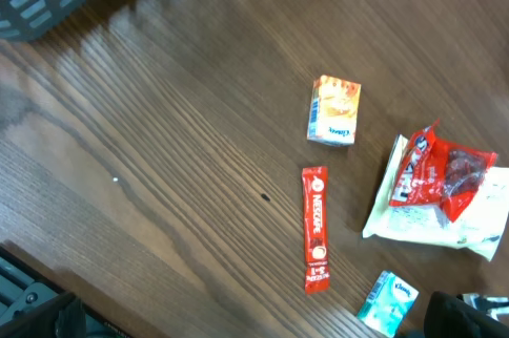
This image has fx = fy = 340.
In the comparison of the teal box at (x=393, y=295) and the packet at (x=334, y=101), the gripper's nearest is the packet.
The move that takes the tool tip to the grey plastic basket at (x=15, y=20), in its own frame, is 0.190 metres left, 0.075 metres up and 0.229 metres forward.
Horizontally, the red stick pack at (x=313, y=174) is offset from the gripper to the right.
